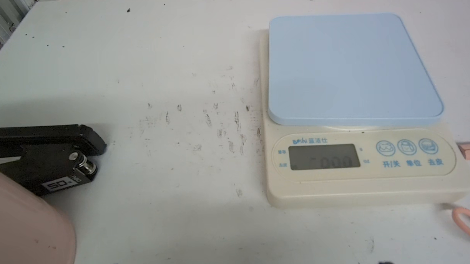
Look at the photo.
In reality, the scale is 4.9 inches wide.
The camera is separated from the scale by 7.1 inches.
